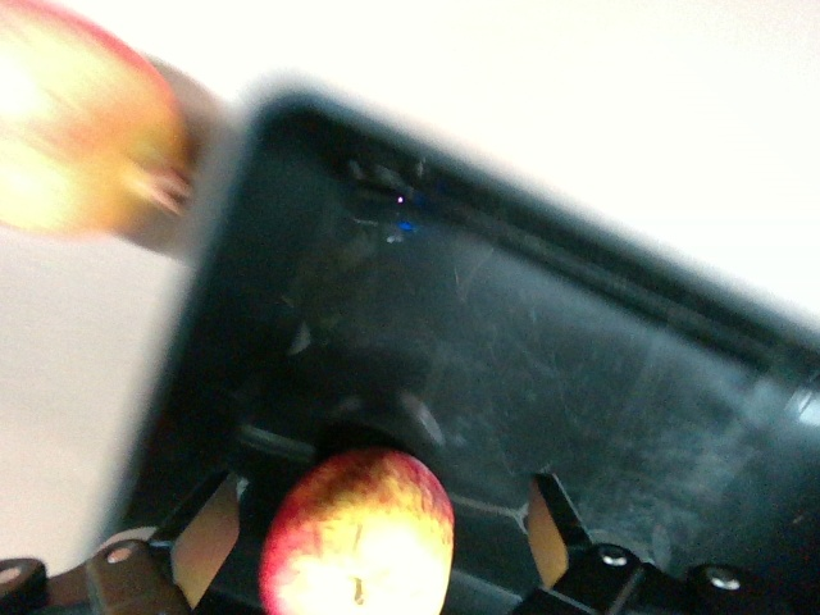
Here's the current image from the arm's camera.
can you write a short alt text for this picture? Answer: robot gripper over an apple in a black tray
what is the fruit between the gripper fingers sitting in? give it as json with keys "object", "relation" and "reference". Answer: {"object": "apple", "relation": "in", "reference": "black tray"}
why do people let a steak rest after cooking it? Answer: resting helps the meat hold on to more of its juices when you cut it.
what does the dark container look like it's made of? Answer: it looks like it's made of shiny black plastic.
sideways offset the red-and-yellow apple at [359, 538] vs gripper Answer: 0.8 centimetres to the left
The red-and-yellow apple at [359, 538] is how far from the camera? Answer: 16.3 centimetres
